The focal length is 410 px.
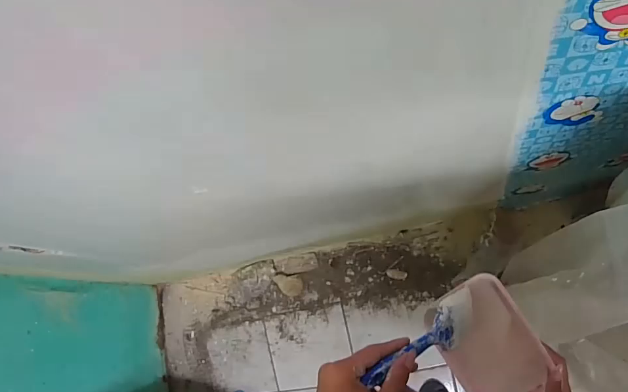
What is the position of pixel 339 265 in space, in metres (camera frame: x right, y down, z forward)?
(0.081, 0.229, 1.324)

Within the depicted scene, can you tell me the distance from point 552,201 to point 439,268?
0.42 m

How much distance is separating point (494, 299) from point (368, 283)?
80.4cm

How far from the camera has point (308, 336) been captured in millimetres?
1318

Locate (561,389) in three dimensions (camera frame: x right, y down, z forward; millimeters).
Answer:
(279, 227, 365)

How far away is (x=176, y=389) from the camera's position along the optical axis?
1.48 metres

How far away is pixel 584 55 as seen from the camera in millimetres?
345

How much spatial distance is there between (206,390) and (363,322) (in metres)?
0.73

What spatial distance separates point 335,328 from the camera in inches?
50.62

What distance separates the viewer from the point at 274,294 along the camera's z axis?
1.38 m

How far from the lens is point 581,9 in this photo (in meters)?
0.27

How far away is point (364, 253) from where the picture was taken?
1.29 m

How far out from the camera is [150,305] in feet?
4.83

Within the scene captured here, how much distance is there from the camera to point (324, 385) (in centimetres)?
33.2

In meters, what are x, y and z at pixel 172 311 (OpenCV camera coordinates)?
(-0.607, 0.460, 1.563)
